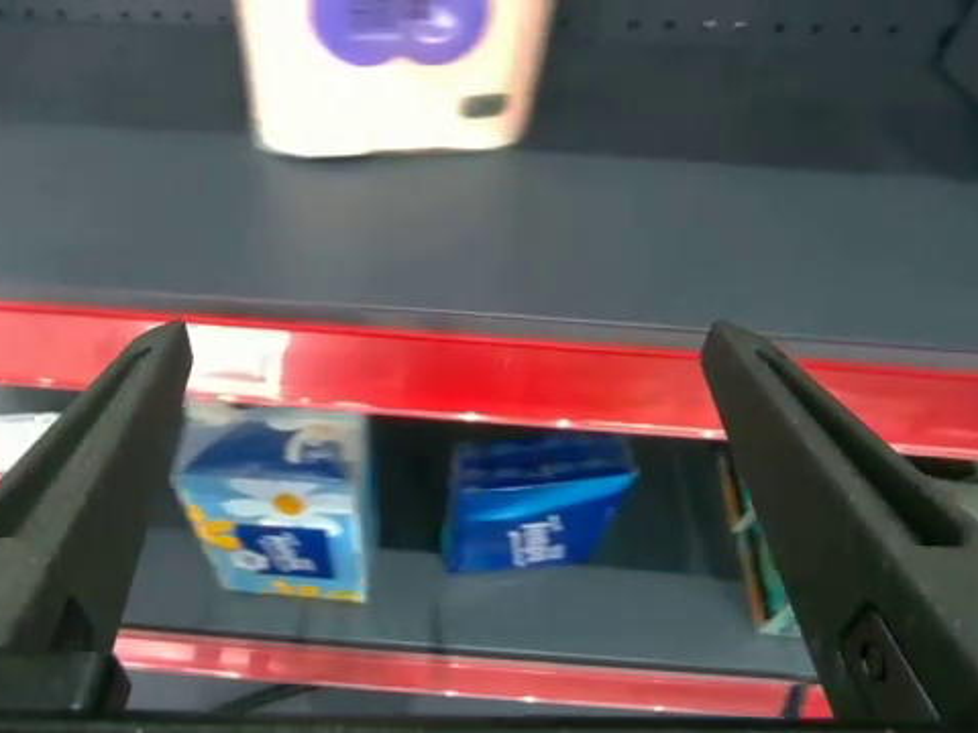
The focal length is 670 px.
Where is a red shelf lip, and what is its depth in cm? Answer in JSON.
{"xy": [345, 367], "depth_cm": 28.9}
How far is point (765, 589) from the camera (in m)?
0.618
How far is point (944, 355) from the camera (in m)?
0.275
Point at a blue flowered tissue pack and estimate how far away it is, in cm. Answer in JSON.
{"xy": [536, 491], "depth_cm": 54.5}
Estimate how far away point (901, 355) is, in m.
0.277
